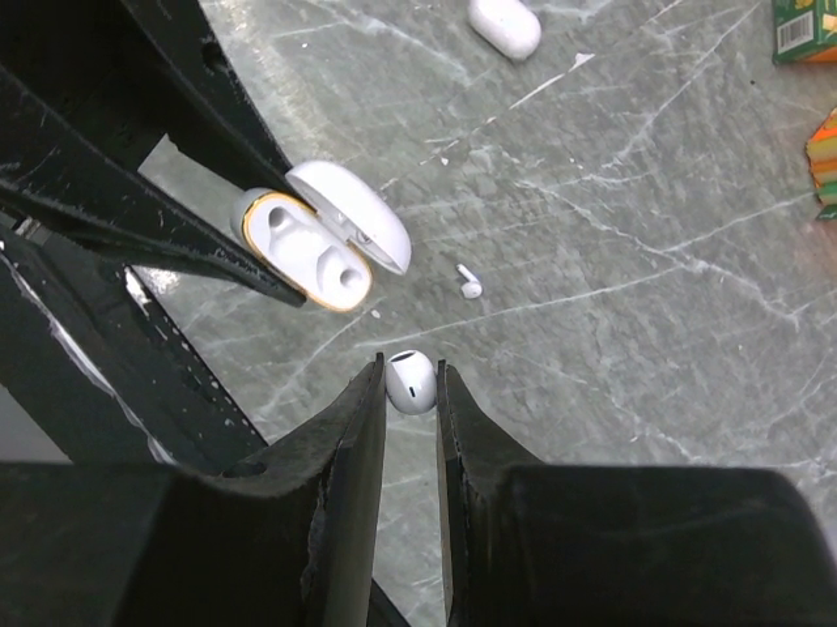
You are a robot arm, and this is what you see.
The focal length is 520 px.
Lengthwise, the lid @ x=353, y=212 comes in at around 0.048 metres.
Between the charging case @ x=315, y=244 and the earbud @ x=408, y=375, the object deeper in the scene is the charging case.
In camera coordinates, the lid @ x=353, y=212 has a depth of 0.161 metres.
